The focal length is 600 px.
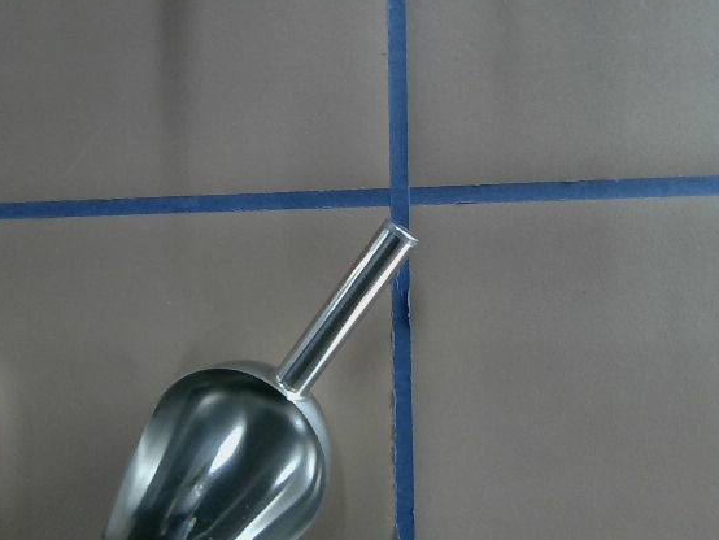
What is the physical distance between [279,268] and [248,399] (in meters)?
0.076

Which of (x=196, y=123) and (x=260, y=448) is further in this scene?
(x=196, y=123)

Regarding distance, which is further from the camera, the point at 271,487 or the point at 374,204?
the point at 374,204

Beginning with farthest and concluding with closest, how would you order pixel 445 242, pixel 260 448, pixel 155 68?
pixel 155 68
pixel 445 242
pixel 260 448

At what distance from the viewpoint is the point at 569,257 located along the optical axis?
1.040ft

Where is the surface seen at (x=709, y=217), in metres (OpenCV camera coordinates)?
(0.180, -0.027, 0.308)

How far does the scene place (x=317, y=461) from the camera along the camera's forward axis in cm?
30.4

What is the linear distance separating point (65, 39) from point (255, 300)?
0.643 ft

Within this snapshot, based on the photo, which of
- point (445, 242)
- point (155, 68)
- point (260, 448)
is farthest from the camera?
point (155, 68)

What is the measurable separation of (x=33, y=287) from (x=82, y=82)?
0.413 feet

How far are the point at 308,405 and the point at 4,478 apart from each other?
204 mm

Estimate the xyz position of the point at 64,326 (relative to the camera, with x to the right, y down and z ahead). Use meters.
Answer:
(-0.174, 0.033, 0.355)

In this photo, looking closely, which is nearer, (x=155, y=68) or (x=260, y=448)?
(x=260, y=448)

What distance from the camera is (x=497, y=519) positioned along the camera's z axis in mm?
320

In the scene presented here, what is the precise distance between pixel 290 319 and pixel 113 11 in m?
0.212

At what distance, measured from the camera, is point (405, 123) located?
1.080 ft

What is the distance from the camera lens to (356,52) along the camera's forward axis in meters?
0.333

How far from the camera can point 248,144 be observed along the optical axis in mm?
341

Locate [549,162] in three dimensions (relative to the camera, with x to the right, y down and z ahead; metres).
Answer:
(0.101, -0.057, 0.319)

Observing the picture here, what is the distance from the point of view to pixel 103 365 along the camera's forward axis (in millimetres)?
351

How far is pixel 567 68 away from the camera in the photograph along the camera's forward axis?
0.318m

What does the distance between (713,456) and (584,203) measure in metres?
0.144

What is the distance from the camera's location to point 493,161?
0.323 metres
